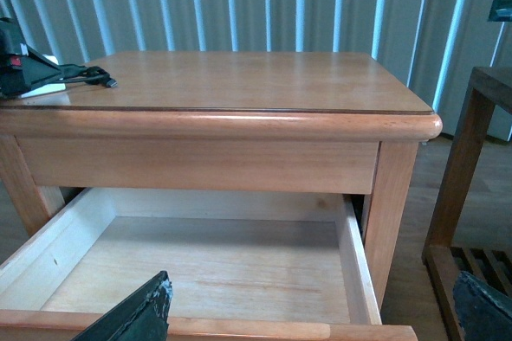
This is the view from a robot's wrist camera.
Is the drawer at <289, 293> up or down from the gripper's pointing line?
down
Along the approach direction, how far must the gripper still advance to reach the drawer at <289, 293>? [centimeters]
21.7 cm
